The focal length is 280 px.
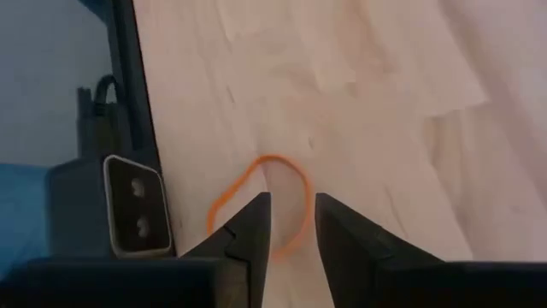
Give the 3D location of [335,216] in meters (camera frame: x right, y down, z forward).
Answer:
(0.019, 0.018, 0.082)

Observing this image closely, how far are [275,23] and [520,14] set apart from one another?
156 mm

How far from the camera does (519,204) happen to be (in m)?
0.146

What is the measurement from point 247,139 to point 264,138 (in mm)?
10

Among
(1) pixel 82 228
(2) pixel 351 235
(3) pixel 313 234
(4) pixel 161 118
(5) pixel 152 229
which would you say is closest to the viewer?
(2) pixel 351 235

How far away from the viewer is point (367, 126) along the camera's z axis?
6.39 inches

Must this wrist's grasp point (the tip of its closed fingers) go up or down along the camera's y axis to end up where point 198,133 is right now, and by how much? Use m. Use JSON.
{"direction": "up", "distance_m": 0.033}

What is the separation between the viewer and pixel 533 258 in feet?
0.456

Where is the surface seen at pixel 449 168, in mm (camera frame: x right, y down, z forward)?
(100, 7, 153)

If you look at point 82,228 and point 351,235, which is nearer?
point 351,235

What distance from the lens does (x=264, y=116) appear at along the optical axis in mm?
168

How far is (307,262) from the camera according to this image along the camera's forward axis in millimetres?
145

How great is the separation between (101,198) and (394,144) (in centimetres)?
14.8

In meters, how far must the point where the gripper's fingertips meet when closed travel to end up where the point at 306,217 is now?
0.045

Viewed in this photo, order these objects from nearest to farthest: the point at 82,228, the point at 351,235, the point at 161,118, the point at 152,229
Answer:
the point at 351,235
the point at 82,228
the point at 152,229
the point at 161,118

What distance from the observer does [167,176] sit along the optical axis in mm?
162

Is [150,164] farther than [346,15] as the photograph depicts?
No

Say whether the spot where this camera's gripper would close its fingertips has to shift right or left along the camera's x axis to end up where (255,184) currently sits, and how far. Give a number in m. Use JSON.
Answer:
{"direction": "left", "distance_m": 0.020}

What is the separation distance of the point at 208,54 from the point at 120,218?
0.388 ft

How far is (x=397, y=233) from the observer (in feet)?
0.479

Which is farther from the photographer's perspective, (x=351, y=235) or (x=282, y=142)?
(x=282, y=142)

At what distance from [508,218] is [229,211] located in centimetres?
14.9

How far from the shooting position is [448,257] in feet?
0.465

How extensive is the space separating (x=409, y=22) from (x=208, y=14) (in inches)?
5.31

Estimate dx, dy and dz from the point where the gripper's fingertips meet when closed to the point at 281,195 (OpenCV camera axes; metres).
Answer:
(-0.005, 0.003, 0.046)

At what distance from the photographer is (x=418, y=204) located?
0.149 meters

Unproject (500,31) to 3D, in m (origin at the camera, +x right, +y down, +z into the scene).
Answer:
(0.145, -0.079, 0.173)
